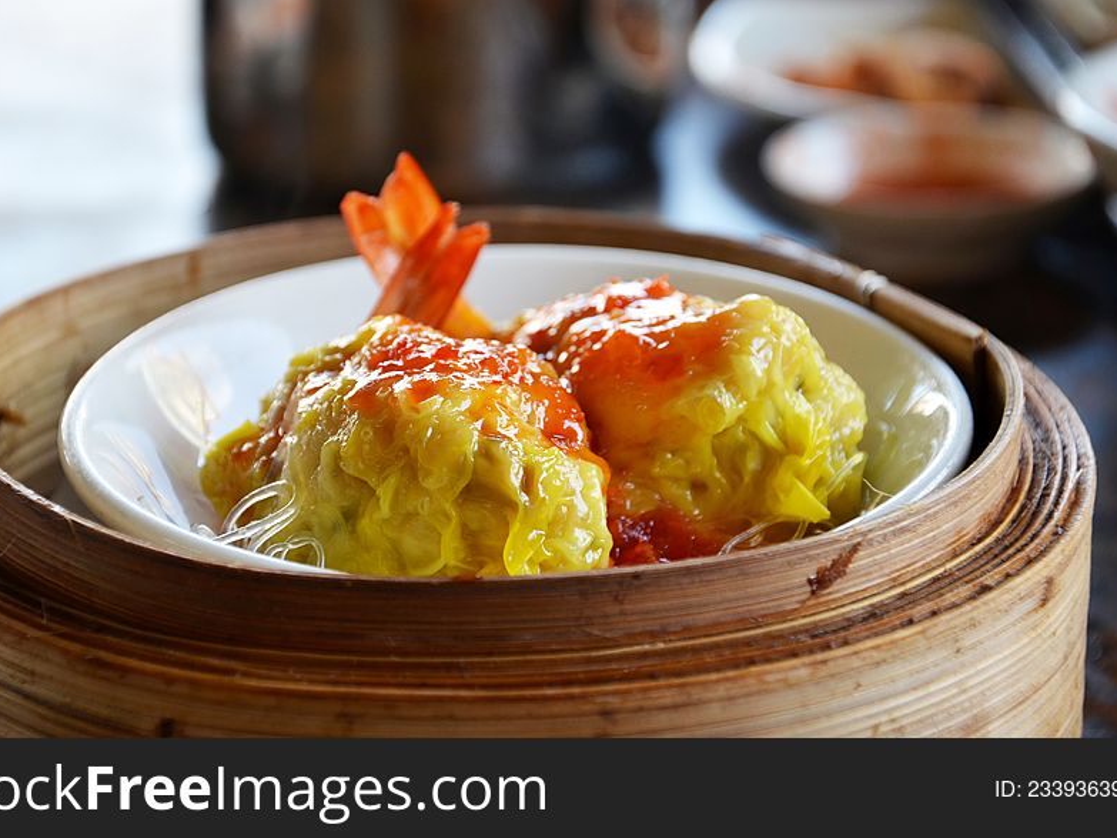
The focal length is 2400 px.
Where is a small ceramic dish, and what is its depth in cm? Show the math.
Position in the image: (323, 303)
Opposite edges: (66, 403), (929, 353)
Size in the image = √((929 - 66)² + (403 - 353)²) = 864 px
True size ≈ 10.6 cm
Depth = focal length × true size / size in the image = 2400 × 10.6 / 864 = 29.4 cm
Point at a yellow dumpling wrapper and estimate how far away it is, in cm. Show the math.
Position in the image: (424, 457)
Opposite edges: (224, 437), (604, 488)
Size in the image = √((604 - 224)² + (488 - 437)²) = 383 px
True size ≈ 4.1 cm
Depth = focal length × true size / size in the image = 2400 × 4.1 / 383 = 25.7 cm
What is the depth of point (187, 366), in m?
0.298
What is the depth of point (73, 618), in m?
0.240
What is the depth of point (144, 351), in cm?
29.4
